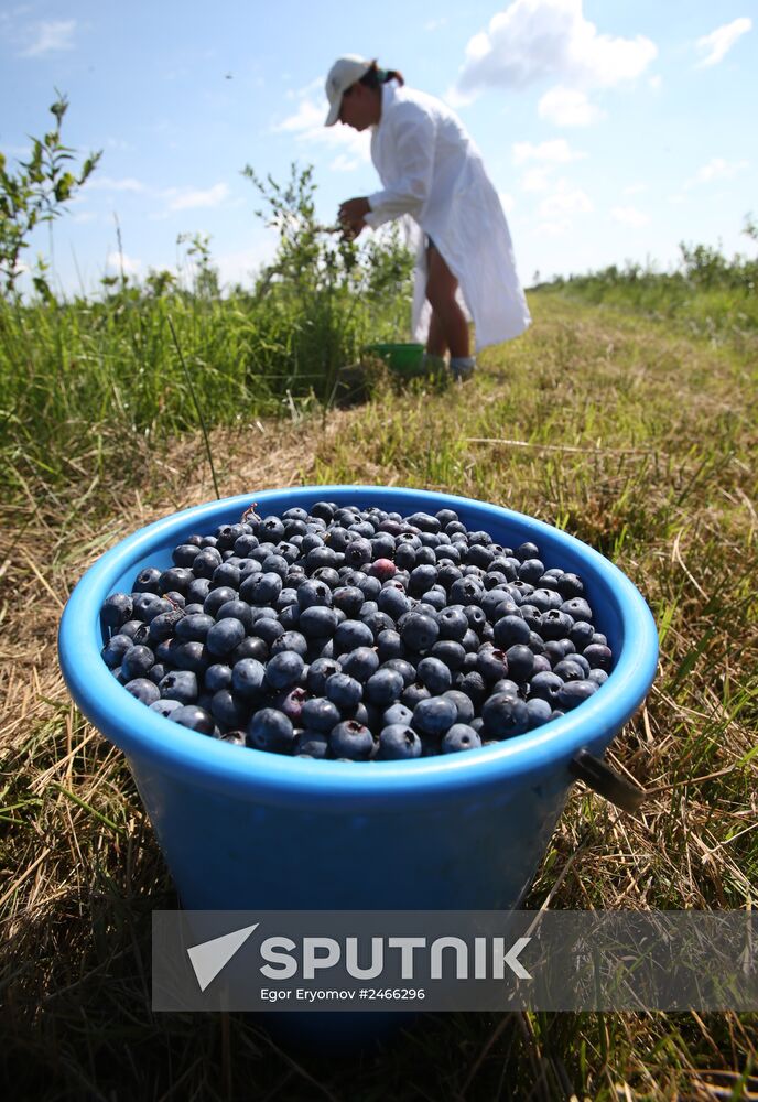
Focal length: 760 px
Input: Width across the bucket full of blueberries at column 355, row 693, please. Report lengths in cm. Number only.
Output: 25.8
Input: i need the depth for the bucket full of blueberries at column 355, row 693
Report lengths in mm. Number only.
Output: 330
